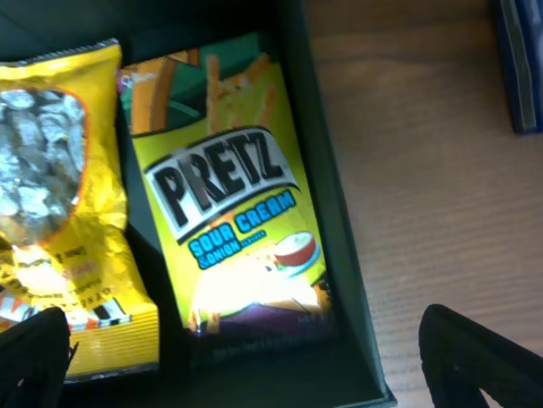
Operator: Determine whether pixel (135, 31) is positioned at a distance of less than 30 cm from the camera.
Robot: yes
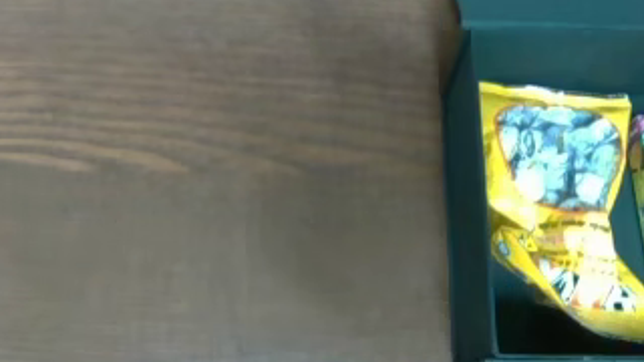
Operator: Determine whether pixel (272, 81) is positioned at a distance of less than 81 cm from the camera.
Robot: yes
